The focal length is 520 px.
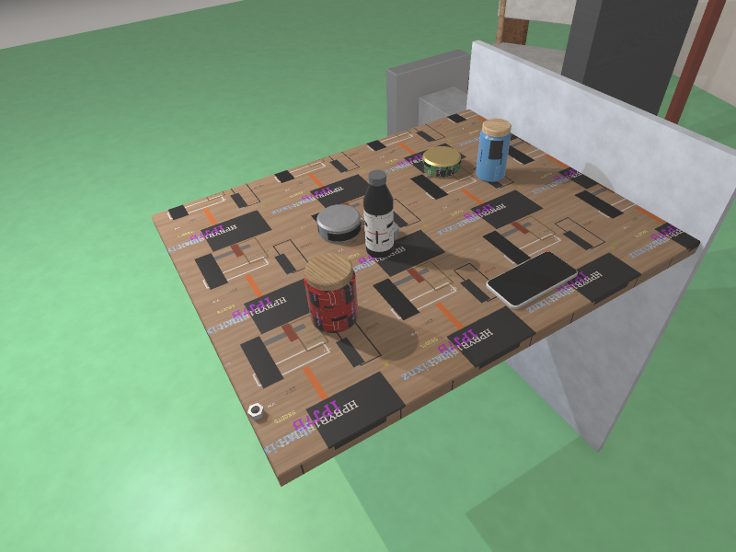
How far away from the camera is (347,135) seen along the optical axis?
9.478 feet

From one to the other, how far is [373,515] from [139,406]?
825 mm

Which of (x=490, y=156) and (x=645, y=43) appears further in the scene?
(x=645, y=43)

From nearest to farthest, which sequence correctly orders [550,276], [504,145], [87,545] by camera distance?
[550,276] → [504,145] → [87,545]

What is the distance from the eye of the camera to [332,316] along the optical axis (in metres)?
0.79

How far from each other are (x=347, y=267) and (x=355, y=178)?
1.423 ft

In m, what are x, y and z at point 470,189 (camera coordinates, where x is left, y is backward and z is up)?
(-0.220, -1.105, 0.186)

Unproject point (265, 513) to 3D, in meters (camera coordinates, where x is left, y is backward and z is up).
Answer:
(0.274, -1.379, -0.636)

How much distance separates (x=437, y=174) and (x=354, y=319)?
45.9cm

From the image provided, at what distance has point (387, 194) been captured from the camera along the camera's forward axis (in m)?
0.88

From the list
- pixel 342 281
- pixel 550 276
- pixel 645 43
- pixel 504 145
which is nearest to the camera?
pixel 342 281

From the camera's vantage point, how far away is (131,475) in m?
1.48

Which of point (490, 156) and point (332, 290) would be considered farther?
point (490, 156)

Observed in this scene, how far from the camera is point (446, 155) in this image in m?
1.14

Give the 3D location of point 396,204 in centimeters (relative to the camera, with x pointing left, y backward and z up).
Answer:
(-6.0, -107.4, 14.8)

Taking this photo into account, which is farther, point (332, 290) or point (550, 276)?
point (550, 276)

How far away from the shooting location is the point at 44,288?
207.0 cm

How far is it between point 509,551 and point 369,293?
0.84m

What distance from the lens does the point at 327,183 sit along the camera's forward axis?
45.05 inches

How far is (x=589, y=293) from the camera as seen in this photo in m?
0.86

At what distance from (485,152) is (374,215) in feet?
1.10

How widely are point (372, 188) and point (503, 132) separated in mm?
345

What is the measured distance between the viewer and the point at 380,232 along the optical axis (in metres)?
0.91
